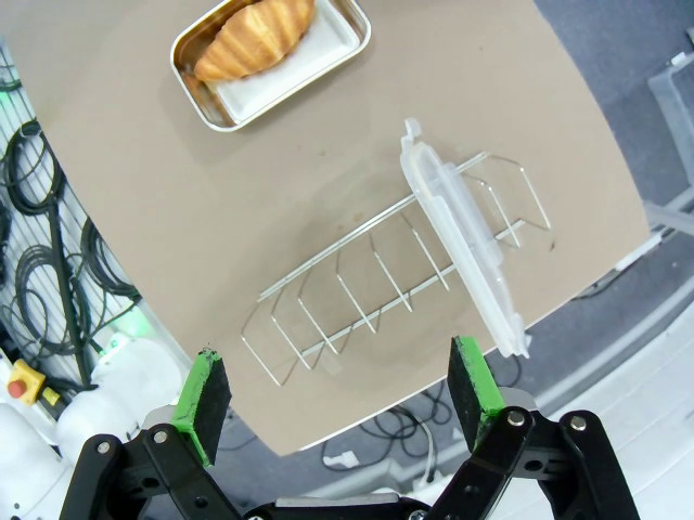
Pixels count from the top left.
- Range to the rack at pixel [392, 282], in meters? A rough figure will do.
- 0.44m
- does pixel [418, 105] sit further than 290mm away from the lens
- Yes
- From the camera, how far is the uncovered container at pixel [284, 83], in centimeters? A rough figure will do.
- 39cm
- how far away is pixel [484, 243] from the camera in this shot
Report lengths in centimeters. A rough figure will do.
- 41cm
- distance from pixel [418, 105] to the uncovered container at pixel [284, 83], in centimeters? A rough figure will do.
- 14cm
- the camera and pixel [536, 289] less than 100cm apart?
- Yes
